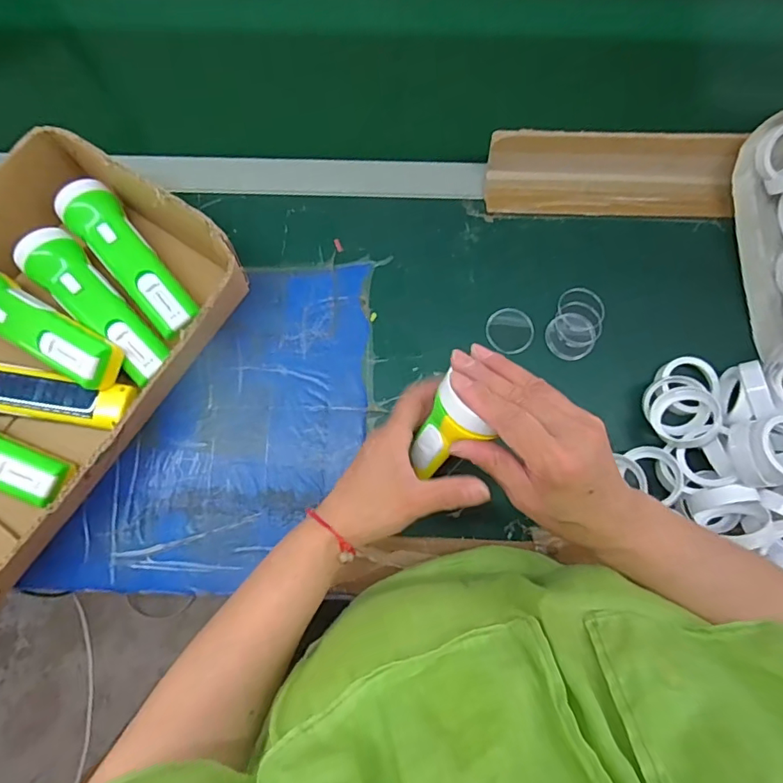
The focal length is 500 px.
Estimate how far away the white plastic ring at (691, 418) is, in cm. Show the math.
Opposite edges: (645, 417), (721, 417)
Real size ~ 6.6 cm
Size in pixels = 721 - 645 = 76 px
Distance from the camera = focal length * real size / size in pixels = 500 * 6.6 / 76 = 43.4 cm
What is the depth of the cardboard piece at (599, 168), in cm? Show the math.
Opposite edges: (485, 171), (732, 176)
Real size ~ 25.3 cm
Size in pixels = sqrt((732 - 485)**2 + (176 - 171)**2) = 247 px
Distance from the camera = focal length * real size / size in pixels = 500 * 25.3 / 247 = 51.2 cm
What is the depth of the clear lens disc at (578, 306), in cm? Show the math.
Opposite edges: (559, 297), (604, 318)
Real size ~ 4.9 cm
Size in pixels = sqrt((604 - 559)**2 + (318 - 297)**2) = 50 px
Distance from the camera = focal length * real size / size in pixels = 500 * 4.9 / 50 = 49.0 cm
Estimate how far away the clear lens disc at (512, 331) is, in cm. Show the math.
Opposite edges: (485, 331), (534, 331)
Real size ~ 4.9 cm
Size in pixels = 534 - 485 = 49 px
Distance from the camera = focal length * real size / size in pixels = 500 * 4.9 / 49 = 50.0 cm
